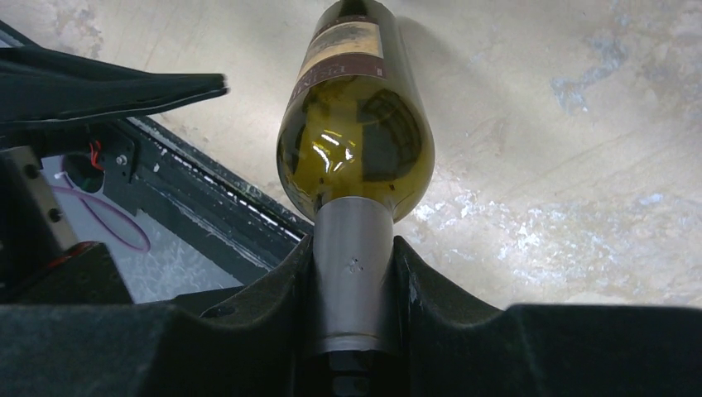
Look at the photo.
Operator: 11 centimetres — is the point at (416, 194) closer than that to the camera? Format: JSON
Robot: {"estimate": false}
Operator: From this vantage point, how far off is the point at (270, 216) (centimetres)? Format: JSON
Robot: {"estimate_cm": 44.1}
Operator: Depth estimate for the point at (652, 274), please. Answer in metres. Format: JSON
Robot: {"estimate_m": 0.313}
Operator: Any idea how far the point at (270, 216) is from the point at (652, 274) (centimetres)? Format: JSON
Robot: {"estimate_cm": 39.2}
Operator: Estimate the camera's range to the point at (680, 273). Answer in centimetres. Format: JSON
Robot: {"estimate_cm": 30.5}
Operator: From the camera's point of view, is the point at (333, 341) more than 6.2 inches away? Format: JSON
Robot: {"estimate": false}
